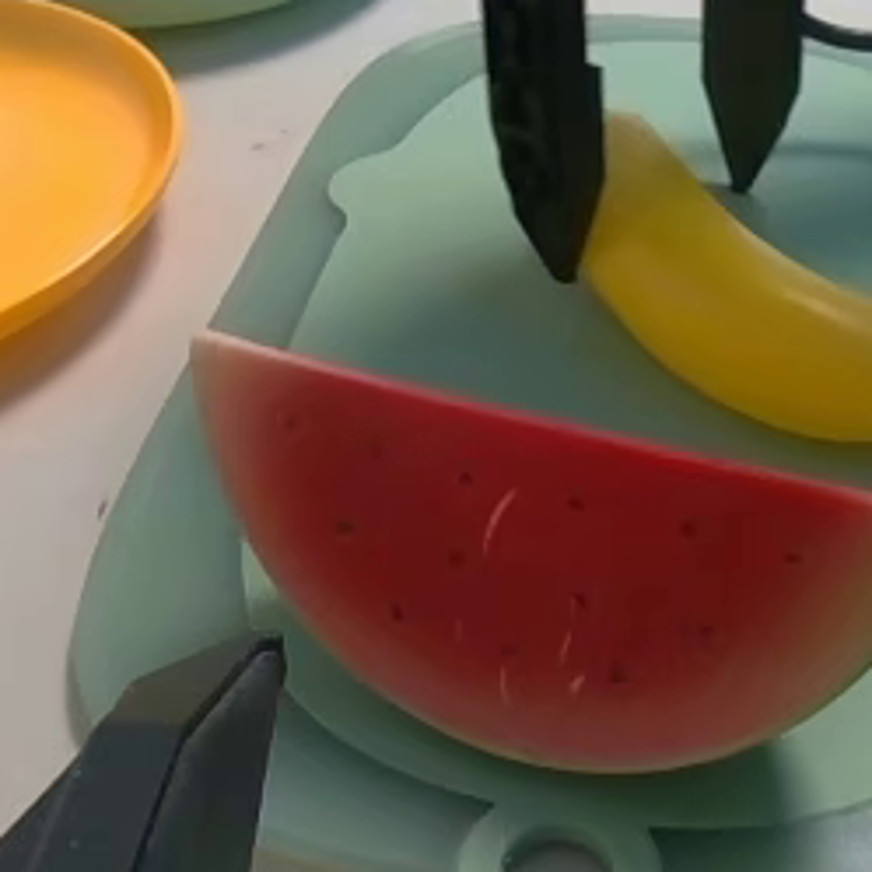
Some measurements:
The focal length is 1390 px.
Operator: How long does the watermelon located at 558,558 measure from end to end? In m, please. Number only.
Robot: 0.108
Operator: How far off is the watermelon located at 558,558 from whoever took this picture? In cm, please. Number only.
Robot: 21.2
